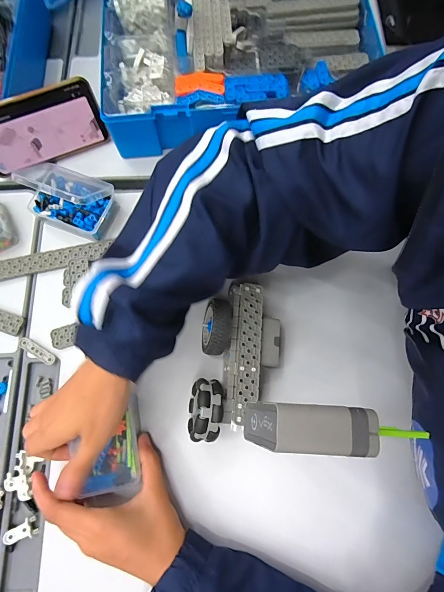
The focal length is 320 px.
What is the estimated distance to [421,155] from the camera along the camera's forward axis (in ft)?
0.66

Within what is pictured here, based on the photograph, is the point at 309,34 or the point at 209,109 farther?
the point at 309,34

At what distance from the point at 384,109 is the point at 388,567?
0.40m

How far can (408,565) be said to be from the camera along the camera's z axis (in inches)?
11.37

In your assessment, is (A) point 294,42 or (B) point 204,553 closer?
(B) point 204,553

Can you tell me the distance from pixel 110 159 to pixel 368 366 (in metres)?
0.44

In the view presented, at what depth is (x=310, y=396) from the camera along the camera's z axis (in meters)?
0.35

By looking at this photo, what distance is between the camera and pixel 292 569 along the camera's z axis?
11.58 inches

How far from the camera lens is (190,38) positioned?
1.498ft

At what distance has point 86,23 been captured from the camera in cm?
64.5

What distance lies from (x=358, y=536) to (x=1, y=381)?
43.1 cm

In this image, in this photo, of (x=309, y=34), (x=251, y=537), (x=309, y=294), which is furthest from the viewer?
(x=309, y=34)

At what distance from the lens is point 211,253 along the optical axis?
0.28 meters

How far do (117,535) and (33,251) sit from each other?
34.0cm

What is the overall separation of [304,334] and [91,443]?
0.25m

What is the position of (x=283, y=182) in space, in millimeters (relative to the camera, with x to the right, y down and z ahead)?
(50, -89, 262)

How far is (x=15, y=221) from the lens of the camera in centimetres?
43.5

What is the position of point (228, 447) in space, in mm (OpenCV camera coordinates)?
(7, 170, 336)

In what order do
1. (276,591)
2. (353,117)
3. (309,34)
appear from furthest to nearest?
1. (309,34)
2. (276,591)
3. (353,117)

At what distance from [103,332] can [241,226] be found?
0.15 m

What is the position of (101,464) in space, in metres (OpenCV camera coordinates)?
(-0.124, 0.178, 0.317)

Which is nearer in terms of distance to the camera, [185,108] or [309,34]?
[185,108]

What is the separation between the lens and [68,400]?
0.908 ft
